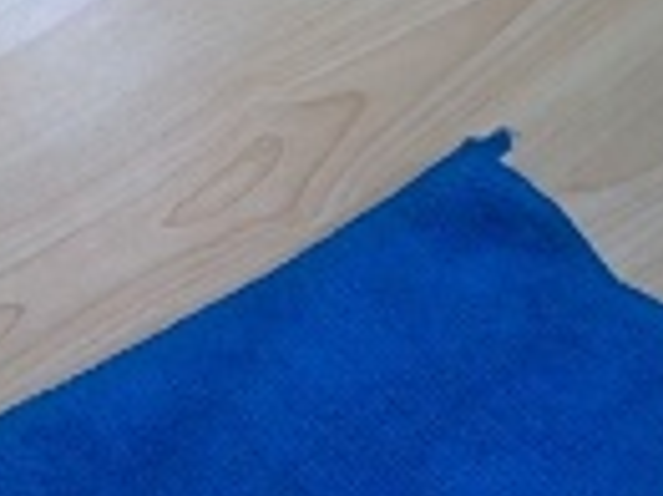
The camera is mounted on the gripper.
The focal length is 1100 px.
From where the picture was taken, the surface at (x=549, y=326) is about 0.230m away.
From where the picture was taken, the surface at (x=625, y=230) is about 0.259m away.
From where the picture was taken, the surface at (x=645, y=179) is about 0.269m away.
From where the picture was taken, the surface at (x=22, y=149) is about 0.244m away.
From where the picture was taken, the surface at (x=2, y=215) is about 0.232m away.
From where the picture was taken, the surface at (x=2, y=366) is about 0.209m away.
